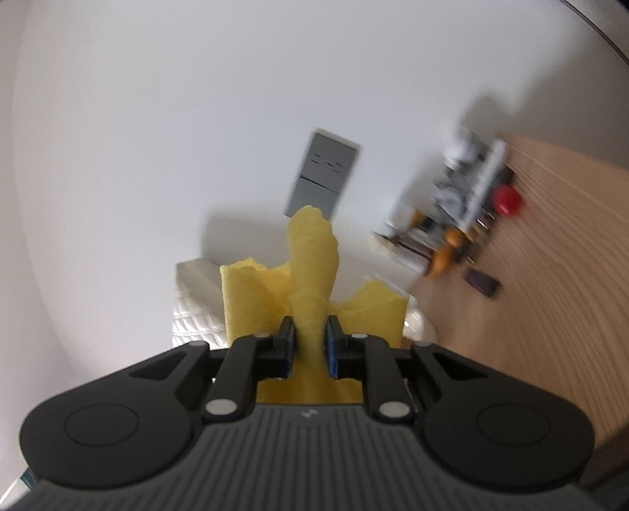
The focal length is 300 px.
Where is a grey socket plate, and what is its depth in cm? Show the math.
Location: (322, 177)
Opposite edges: (299, 171), (343, 189)
Size in pixels = sqrt((343 - 299)^2 + (189 - 171)^2) = 48 px
Physical size: about 8.5 cm
Depth = focal length * physical size / size in pixels = 300 * 8.5 / 48 = 53.1 cm
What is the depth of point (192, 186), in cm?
60.1
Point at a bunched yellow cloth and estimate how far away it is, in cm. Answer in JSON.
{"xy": [310, 275], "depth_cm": 13.1}
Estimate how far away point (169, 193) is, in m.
0.628
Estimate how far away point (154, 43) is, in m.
0.467
